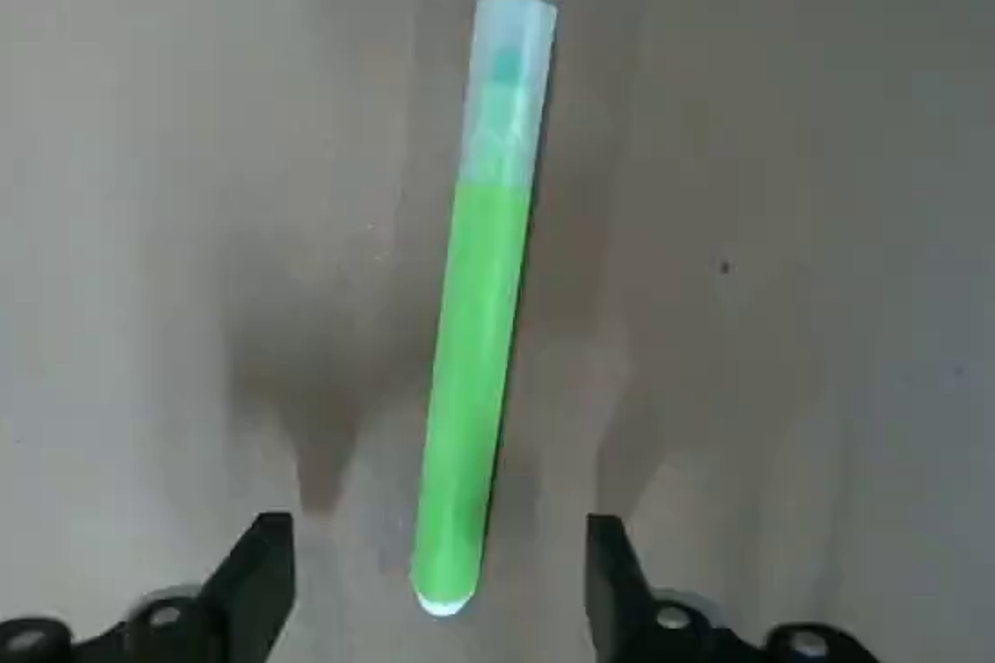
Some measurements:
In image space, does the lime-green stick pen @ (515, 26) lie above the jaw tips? yes
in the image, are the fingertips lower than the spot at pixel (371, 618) no
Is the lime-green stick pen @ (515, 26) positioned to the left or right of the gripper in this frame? right
